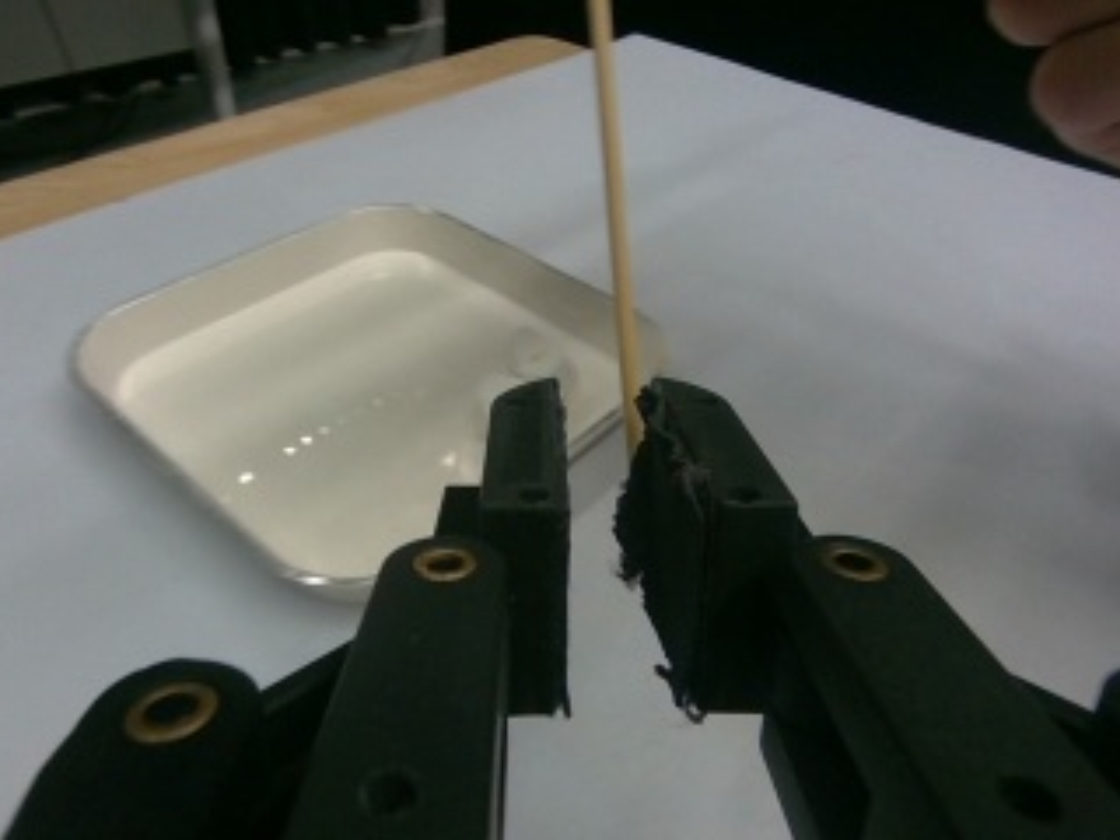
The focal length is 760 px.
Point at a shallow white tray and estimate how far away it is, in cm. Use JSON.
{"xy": [306, 372], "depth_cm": 26.1}
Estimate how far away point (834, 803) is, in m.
0.061
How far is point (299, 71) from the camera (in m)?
2.097
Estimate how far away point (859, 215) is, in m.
0.372
